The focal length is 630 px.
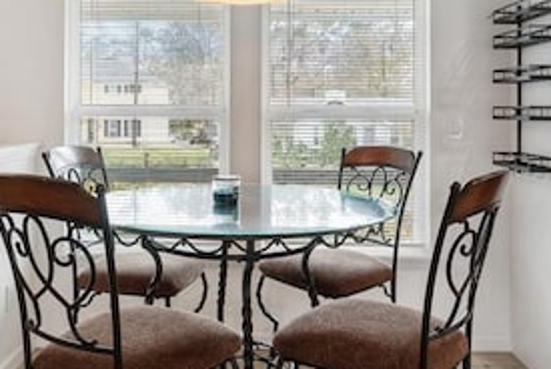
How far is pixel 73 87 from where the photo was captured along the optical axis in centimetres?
328

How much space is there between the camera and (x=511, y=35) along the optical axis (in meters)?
3.13

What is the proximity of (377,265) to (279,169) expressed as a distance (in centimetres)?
104

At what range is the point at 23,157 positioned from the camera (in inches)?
121

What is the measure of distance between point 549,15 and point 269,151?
4.86 feet

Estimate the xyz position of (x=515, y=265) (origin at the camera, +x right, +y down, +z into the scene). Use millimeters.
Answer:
(1225, 407, 3305)

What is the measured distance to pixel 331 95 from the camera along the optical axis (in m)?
3.34

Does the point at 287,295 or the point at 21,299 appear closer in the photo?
the point at 21,299

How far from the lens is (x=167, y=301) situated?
97.4 inches

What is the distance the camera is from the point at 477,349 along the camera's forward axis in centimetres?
340

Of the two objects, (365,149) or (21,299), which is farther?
(365,149)

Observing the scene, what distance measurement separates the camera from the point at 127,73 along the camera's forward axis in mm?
3305

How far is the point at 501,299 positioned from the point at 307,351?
6.42 feet

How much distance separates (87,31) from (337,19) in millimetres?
1339

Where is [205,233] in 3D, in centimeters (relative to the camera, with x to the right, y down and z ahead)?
(-19, 13, 168)

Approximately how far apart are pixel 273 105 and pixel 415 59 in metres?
0.80

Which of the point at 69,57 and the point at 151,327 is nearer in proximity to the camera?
the point at 151,327

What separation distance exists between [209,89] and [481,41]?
145 centimetres

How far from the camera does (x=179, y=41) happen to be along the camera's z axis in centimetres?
329

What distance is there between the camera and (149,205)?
215cm

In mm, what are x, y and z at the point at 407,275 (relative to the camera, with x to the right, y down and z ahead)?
(686, 470, 3361)
